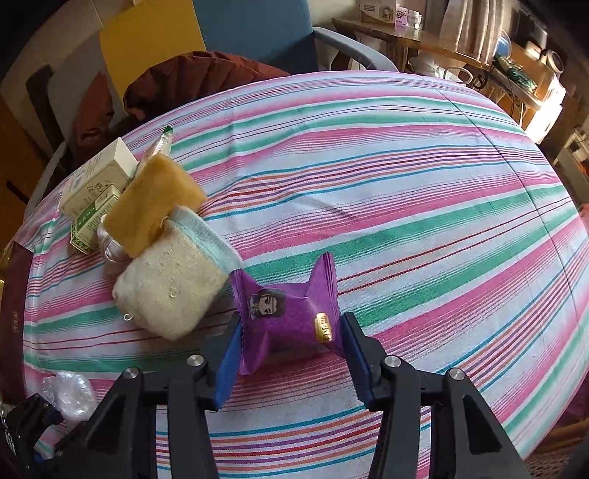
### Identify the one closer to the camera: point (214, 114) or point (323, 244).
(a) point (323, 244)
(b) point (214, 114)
(a) point (323, 244)

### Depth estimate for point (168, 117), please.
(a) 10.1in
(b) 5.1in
(a) 10.1in

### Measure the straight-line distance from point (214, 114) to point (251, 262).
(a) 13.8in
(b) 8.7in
(b) 8.7in

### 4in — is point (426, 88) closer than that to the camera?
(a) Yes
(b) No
(b) No

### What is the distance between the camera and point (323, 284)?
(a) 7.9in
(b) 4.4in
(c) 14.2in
(b) 4.4in

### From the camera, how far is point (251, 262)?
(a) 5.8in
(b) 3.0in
(a) 5.8in

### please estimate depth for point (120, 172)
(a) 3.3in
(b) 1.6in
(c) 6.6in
(c) 6.6in

